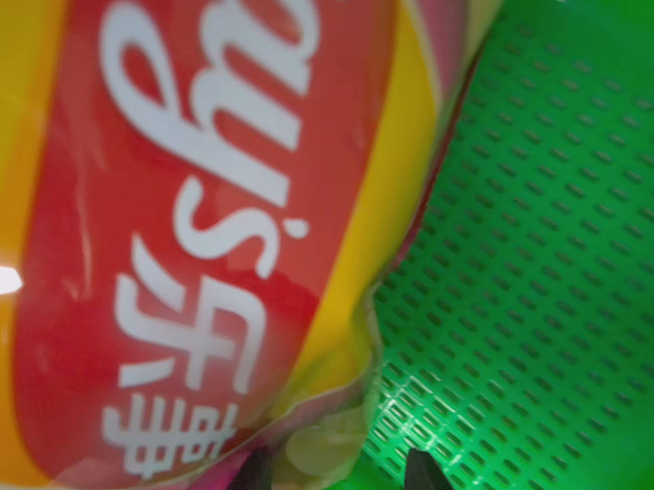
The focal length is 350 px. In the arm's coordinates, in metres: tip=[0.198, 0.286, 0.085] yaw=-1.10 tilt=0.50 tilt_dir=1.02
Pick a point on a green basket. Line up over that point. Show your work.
Green basket: at (616, 304)
Going straight down, the gripper lands at: (379, 382)
Error right in the picture ≈ 0.088 m
Error up in the picture ≈ 0.037 m
Picture right, in the arm's axes = (cos(yaw), sin(yaw)) = (cos(-1.10), sin(-1.10)) = (0.454, -0.891)
Picture up, in the arm's axes = (-sin(yaw), cos(yaw)) = (0.891, 0.454)
Move = error right × picture right + error up × picture up = 0.088 × (0.454, -0.891) + 0.037 × (0.891, 0.454) = (0.073, -0.062) m
New position = tip + move = (0.198, 0.286) + (0.073, -0.062) = (0.271, 0.224) m
Length of the move = √(0.073² + (-0.062)²) = 0.096 m
Lined up before moving (within 0.02 m)? 0.096 ≥ 0.02, so no
